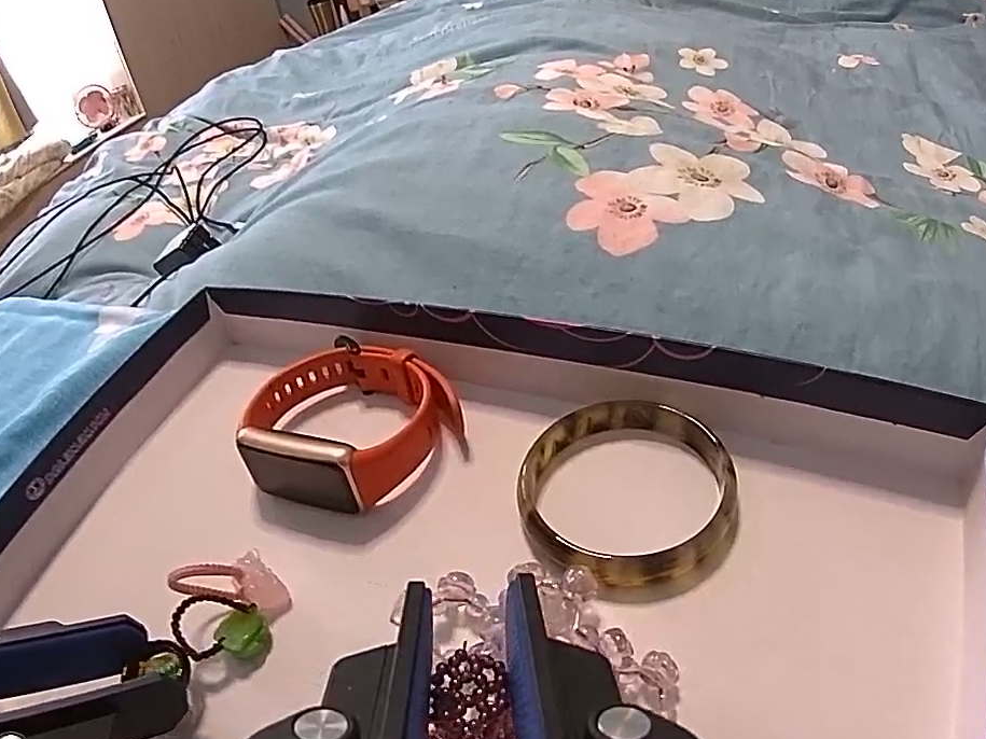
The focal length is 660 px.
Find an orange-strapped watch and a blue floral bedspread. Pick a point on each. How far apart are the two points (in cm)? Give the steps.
Orange-strapped watch: at (323, 473), depth ≈ 18.8 cm
Blue floral bedspread: at (754, 138), depth ≈ 48.9 cm
Difference in the image plane ≈ 39.8 cm
Depth difference = 48.9 − 18.8 = 30.1 cm
Distance = √(difference in the image plane² + depth difference²) = √(39.8² + 30.1²) = 49.9 cm
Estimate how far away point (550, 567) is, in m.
0.17
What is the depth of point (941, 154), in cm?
50.1
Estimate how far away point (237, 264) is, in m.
0.47
